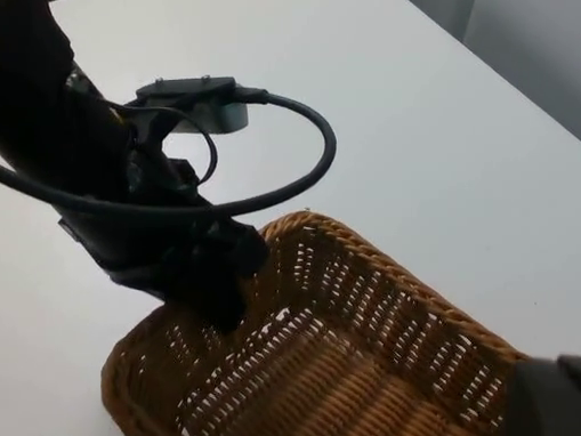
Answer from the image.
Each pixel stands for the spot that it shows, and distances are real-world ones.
Distance (point <563, 142>, point <3, 334>) ... 50.4 cm.
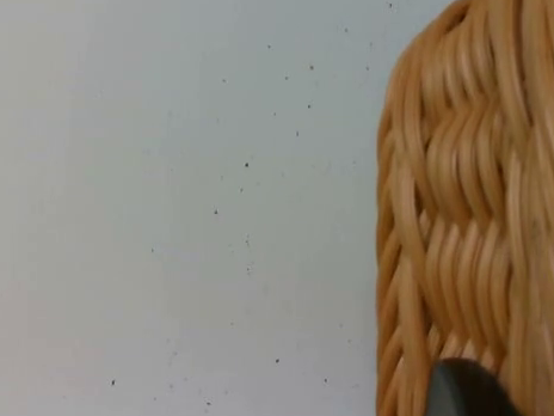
Distance (point <160, 326>, point <209, 367>) ... 2.4 cm.
